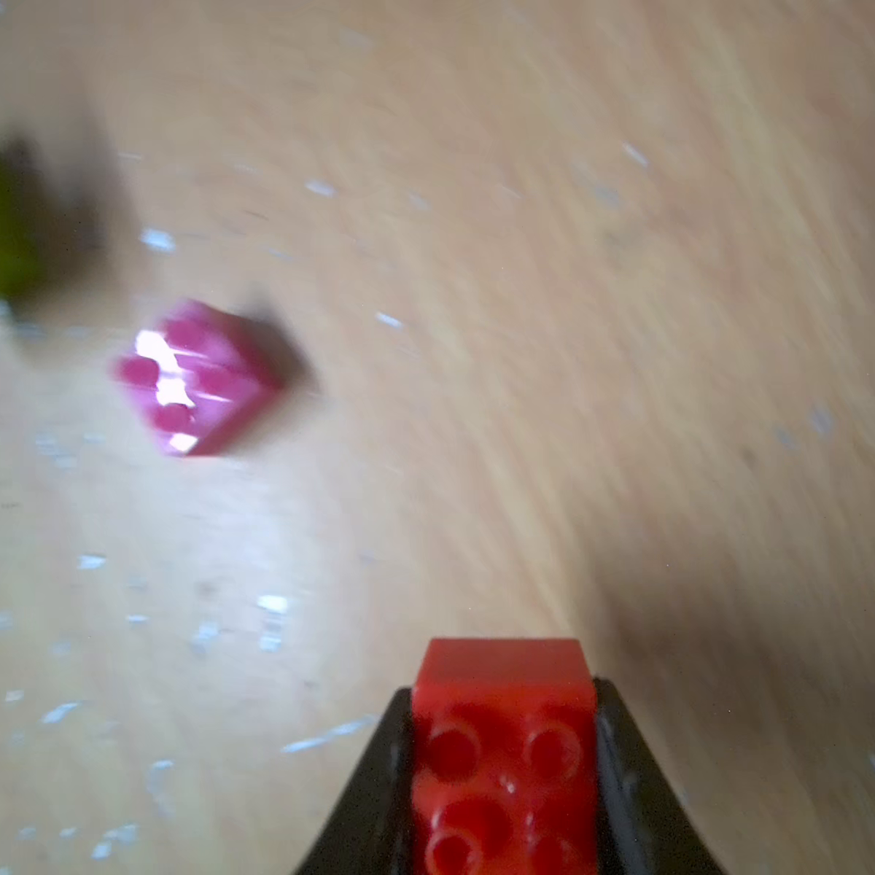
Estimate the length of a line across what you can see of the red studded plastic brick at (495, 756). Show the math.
Physical size ≈ 2.7 cm
Edges: (416, 756), (593, 756)
Size in pixels = 593 − 416 = 177 px
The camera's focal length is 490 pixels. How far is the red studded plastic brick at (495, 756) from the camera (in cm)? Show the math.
Depth = focal length × physical size / size in pixels = 490 × 2.7 / 177 = 7.5 cm
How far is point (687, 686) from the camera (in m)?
0.143
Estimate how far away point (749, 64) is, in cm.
14.7
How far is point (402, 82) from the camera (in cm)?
15.6
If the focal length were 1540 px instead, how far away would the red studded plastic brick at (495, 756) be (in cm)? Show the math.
Depth = focal length × physical size / size in pixels = 1540 × 2.7 / 177 = 23.5 cm
